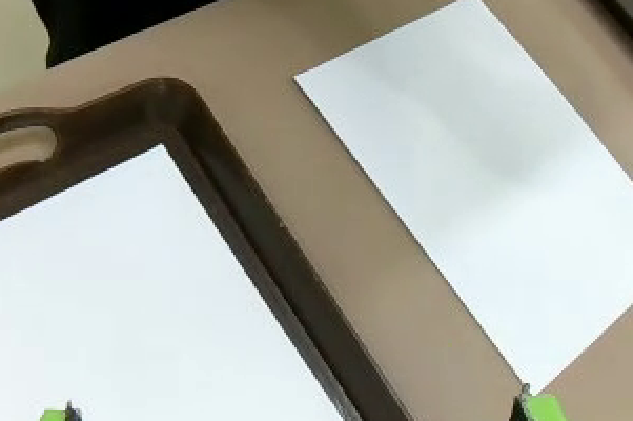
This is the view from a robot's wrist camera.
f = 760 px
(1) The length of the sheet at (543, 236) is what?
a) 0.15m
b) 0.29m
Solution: b) 0.29m
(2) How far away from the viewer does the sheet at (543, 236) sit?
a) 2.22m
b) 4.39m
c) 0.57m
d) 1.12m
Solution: c) 0.57m
